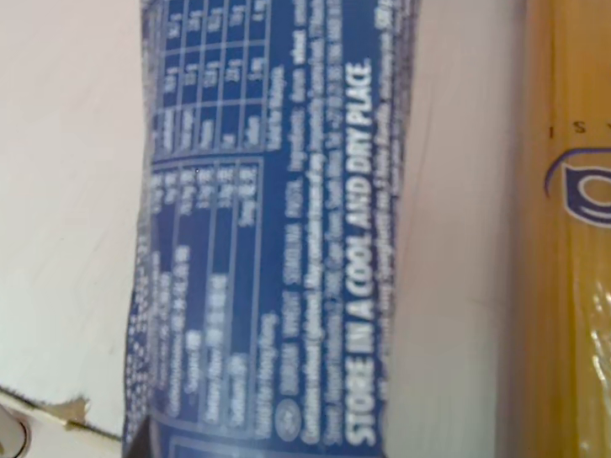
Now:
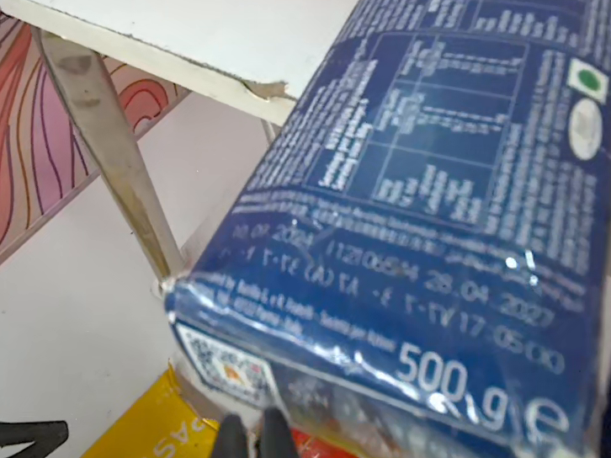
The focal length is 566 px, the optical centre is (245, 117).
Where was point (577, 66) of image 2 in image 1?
moved
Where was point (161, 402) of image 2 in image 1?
out of view
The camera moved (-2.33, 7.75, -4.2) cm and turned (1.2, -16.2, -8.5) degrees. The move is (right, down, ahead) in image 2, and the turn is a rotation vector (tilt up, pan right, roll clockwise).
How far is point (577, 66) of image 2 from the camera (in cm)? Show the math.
Match in image 1: it moved, so can't triangulate
Depth by eye ≈ 11.9 cm
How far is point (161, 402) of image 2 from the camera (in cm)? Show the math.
Match in image 1: out of view, so can't triangulate
Depth by eye ≈ 46.0 cm
